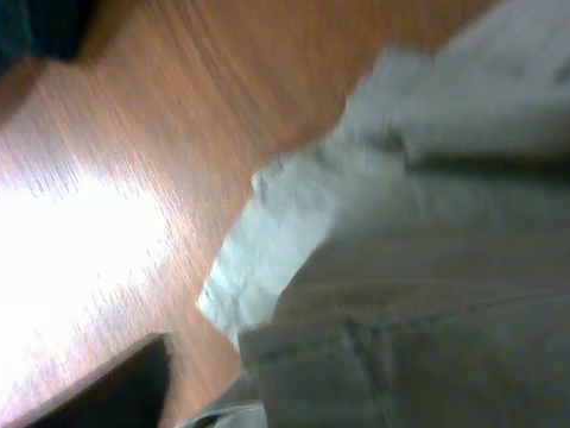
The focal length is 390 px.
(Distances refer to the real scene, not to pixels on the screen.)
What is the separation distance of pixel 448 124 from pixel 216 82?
13.4 cm

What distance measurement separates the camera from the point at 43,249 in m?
0.26

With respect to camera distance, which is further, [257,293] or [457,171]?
[257,293]

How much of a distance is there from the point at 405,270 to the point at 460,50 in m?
0.11

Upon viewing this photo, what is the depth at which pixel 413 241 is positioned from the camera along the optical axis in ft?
0.59

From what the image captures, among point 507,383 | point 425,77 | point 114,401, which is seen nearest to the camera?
point 114,401

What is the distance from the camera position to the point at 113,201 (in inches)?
9.54

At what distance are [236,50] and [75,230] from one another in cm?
15.2

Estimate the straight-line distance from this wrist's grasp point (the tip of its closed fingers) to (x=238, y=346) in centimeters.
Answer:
11.7

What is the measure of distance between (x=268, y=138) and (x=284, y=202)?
0.04m

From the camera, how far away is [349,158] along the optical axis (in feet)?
0.65

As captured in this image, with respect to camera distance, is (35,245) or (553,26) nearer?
(553,26)

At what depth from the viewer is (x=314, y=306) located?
0.606ft

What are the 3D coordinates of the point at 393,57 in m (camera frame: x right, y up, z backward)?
(0.057, 0.082, -0.200)

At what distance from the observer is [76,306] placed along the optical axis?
24.0 centimetres

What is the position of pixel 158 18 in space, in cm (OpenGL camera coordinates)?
(-8.3, 12.9, -25.4)

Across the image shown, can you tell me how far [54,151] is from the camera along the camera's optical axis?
0.26 metres

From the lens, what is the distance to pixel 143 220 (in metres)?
0.23

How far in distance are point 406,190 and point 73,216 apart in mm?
207

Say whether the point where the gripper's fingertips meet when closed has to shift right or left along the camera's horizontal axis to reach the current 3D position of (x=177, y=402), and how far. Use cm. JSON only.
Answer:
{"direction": "left", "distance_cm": 6.0}

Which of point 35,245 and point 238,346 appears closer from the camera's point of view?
point 238,346

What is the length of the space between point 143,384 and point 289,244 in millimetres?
127

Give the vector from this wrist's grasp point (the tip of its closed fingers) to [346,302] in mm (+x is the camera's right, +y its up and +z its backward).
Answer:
(27, -7, -86)

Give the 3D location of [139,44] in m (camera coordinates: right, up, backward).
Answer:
(-0.096, 0.112, -0.255)

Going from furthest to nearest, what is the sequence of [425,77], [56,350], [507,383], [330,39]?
[56,350]
[330,39]
[425,77]
[507,383]

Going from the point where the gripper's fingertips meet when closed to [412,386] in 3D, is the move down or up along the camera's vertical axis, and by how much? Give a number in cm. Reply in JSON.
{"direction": "down", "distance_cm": 4.0}

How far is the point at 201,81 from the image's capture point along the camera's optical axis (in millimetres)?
235
